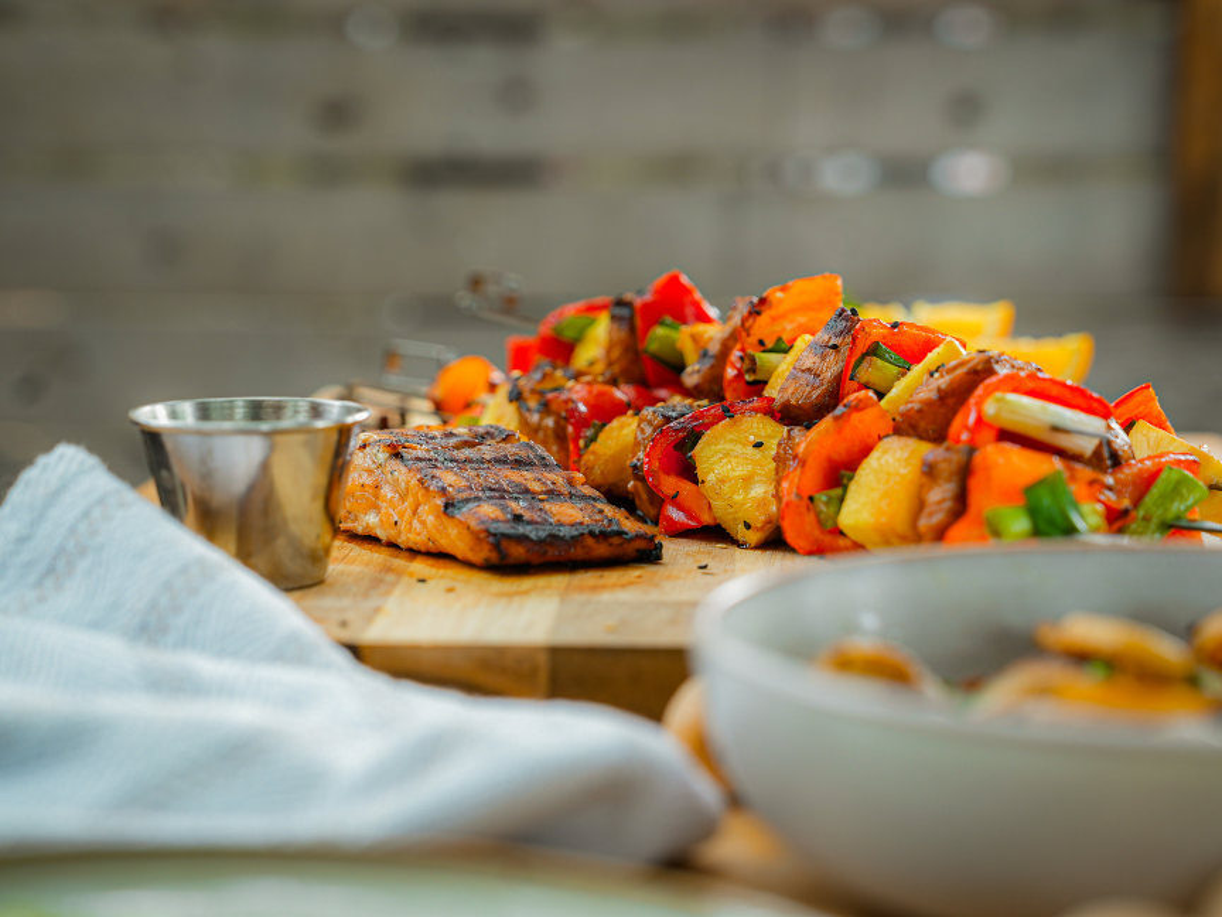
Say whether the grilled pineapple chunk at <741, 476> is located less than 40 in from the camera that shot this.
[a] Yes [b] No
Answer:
[a]
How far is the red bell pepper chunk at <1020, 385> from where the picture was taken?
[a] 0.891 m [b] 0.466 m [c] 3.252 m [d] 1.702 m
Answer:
[b]
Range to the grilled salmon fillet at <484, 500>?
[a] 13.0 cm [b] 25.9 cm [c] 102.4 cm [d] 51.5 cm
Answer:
[d]
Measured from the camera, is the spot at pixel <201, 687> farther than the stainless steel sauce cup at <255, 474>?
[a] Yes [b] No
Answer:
[b]
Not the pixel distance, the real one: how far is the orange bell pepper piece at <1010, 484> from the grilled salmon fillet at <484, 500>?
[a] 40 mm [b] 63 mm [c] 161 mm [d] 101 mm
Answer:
[c]
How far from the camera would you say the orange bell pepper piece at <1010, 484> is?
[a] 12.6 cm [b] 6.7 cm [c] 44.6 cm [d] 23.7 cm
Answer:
[c]
